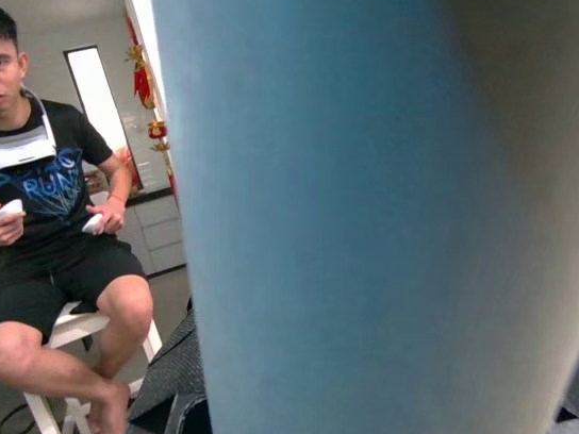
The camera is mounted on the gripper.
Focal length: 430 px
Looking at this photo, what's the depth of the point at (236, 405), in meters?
About 0.066m.
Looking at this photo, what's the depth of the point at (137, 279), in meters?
About 1.158m.
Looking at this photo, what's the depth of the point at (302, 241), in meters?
About 0.051m.
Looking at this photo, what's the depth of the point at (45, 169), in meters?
About 1.154m.
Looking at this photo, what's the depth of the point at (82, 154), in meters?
About 1.256m.
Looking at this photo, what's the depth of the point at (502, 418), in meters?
About 0.061m.
